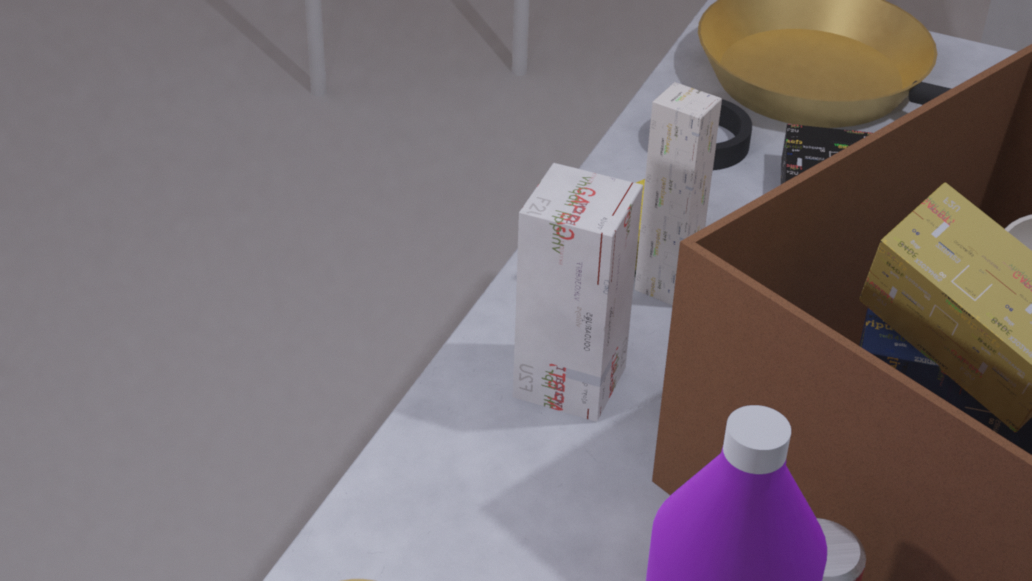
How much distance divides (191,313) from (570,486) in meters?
1.320

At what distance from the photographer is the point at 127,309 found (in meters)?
2.322

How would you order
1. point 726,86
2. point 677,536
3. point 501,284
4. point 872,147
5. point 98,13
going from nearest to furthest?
point 677,536
point 872,147
point 501,284
point 726,86
point 98,13

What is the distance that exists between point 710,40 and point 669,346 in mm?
620

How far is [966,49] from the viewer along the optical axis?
1.626 m

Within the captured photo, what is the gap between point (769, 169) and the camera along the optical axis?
4.724 feet

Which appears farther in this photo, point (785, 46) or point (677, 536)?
point (785, 46)

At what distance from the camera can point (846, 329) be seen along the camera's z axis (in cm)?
120.5

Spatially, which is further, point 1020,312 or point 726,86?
point 726,86

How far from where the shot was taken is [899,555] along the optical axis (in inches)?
37.23

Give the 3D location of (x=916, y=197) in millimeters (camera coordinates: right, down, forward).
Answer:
(307, -71, 1173)

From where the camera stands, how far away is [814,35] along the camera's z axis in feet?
5.361

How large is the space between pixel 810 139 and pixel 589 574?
0.537 meters

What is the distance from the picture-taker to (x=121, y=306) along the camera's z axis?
232.7 centimetres

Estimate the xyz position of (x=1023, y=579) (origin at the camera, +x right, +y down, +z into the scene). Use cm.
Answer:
(28.9, 16.5, 87.3)

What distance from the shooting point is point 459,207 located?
2550 millimetres

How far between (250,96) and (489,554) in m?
1.881

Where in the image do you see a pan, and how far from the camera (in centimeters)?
[819, 58], 159.6 centimeters
